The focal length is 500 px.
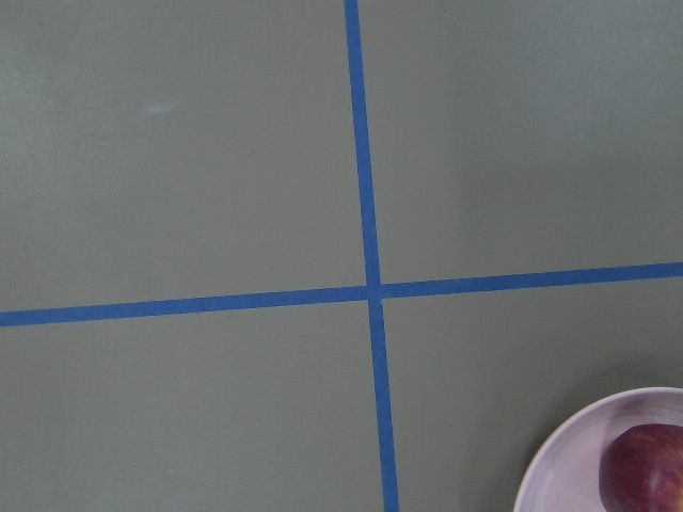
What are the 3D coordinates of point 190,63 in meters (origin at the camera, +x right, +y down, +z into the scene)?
(-0.111, -0.143, 0.362)

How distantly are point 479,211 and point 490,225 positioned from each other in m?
0.012

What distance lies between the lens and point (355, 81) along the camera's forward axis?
363 millimetres

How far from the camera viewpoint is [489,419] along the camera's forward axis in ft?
1.127

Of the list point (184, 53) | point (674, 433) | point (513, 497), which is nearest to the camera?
point (674, 433)

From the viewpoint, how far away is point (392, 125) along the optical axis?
1.181 feet

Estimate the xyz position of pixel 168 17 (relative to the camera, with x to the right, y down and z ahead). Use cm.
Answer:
(-12.8, -17.8, 36.5)

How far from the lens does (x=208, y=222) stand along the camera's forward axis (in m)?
0.353

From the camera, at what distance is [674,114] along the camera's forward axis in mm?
363

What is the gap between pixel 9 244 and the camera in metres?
0.350

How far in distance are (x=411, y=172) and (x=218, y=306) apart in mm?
168

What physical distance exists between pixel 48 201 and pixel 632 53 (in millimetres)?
440

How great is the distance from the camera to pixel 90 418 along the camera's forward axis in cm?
34.1

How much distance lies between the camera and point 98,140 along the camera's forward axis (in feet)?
1.171

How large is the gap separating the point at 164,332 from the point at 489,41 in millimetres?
316

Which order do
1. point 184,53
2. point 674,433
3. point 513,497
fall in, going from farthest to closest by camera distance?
point 184,53
point 513,497
point 674,433

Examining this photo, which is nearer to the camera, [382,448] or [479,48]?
[382,448]

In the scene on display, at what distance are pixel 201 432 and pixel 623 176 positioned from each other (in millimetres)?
351

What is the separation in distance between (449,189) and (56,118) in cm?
28.9

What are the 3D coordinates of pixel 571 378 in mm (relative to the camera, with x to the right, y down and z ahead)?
(161, 84, 347)

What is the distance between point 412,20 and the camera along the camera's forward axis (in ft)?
1.204

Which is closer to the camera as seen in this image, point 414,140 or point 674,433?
point 674,433
